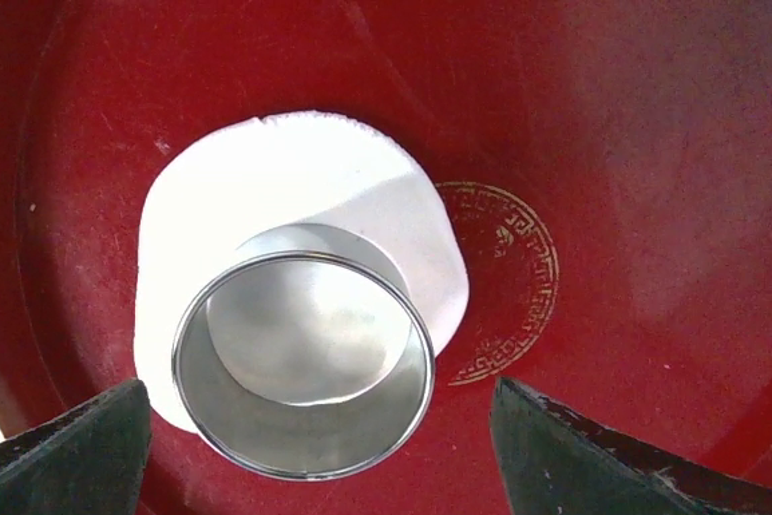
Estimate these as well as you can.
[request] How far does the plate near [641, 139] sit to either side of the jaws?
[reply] 3.8 in right to line up with the plate near [641, 139].
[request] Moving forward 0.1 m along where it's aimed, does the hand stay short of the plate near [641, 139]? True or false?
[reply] false
